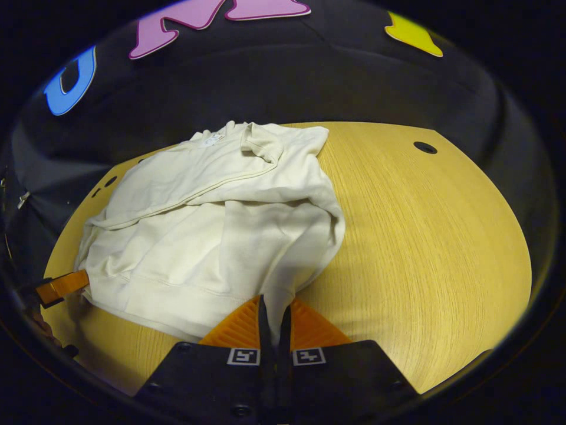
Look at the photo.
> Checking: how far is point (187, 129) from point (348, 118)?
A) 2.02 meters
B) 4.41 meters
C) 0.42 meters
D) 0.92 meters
C
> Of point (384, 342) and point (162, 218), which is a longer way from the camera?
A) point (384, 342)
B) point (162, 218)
B
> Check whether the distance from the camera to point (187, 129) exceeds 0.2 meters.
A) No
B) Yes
B
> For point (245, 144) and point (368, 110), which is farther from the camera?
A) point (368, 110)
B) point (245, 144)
A
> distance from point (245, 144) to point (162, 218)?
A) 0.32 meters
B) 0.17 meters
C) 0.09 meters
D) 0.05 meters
B
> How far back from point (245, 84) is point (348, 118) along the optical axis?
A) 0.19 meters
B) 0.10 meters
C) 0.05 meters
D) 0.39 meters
B
